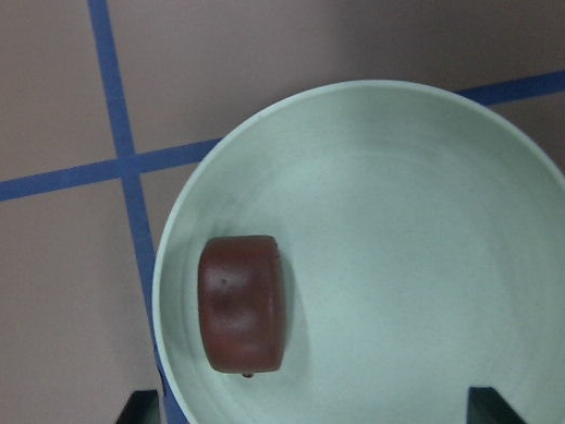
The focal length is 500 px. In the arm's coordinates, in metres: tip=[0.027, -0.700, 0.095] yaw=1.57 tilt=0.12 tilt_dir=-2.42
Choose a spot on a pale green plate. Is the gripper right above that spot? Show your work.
Pale green plate: at (438, 247)
Spot straight below the gripper: (310, 333)
Error right in the picture ≈ 0.062 m
Error up in the picture ≈ 0.042 m
Picture right, in the arm's axes = (cos(yaw), sin(yaw)) = (cos(1.57), sin(1.57)) = (0.001, 1.000)
Picture up, in the arm's axes = (-sin(yaw), cos(yaw)) = (-1.000, 0.001)
Move = error right × picture right + error up × picture up = 0.062 × (0.001, 1.000) + 0.042 × (-1.000, 0.001) = (-0.042, 0.062) m
Target = tip + move = (0.027, -0.700) + (-0.042, 0.062) = (-0.015, -0.638) m
Distance to move = √((-0.042)² + 0.062²) = 0.075 m
Lined up (within 0.02 m)? 0.075 ≥ 0.02, so no
